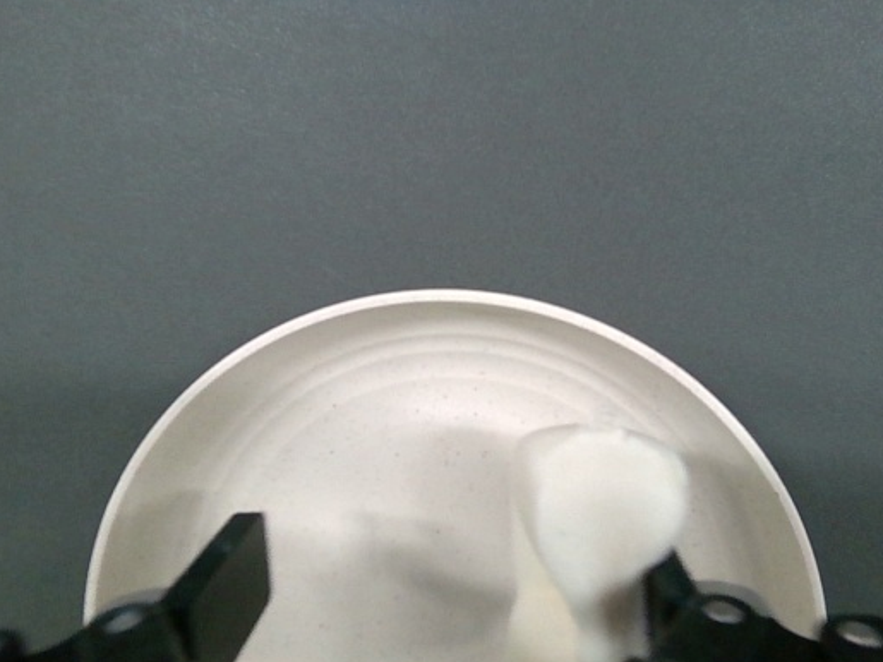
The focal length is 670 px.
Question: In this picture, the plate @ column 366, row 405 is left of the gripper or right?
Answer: left

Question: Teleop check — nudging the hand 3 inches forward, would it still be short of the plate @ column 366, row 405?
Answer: no

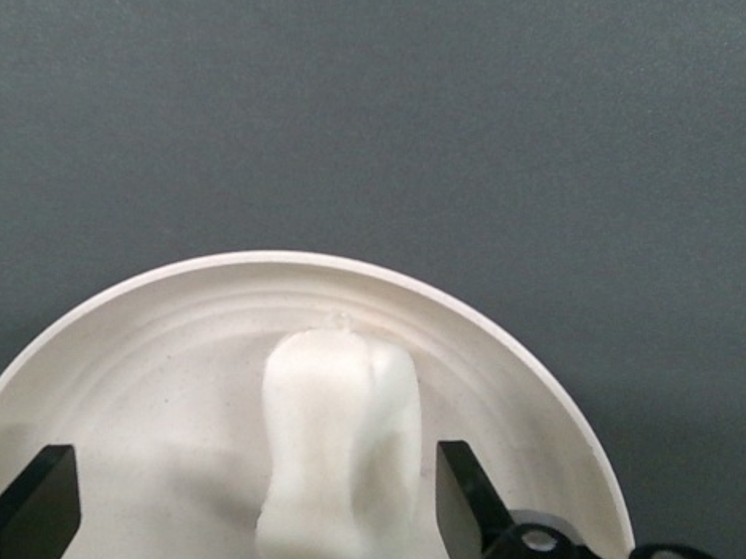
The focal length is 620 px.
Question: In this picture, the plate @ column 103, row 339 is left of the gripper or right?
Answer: left

